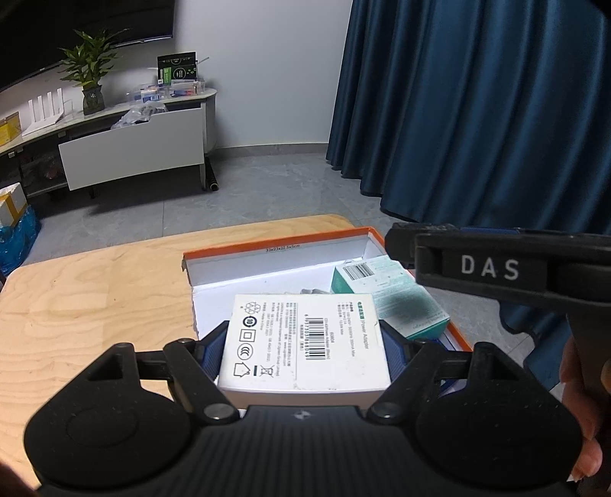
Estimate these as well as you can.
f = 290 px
What's the distance from my viewpoint to the white carton at pixel (305, 340)?
1. 126 mm 2. 261 mm
1

Which of the orange-rimmed box at pixel (275, 244) and the point at (149, 118) is at the front, depth-wise?
1. the point at (149, 118) 2. the orange-rimmed box at pixel (275, 244)
2

At what distance from the camera does the point at (206, 200) appear?
1. 1775 mm 2. 2718 mm 3. 1159 mm 4. 757 mm
3

Quick one: how much further out is the point at (288, 214) than the point at (465, 75)?
1. 423 mm 2. 783 mm 3. 1452 mm 4. 228 mm
1

Depth reading at the point at (139, 221)?
1. 1572 mm 2. 637 mm 3. 1001 mm
3

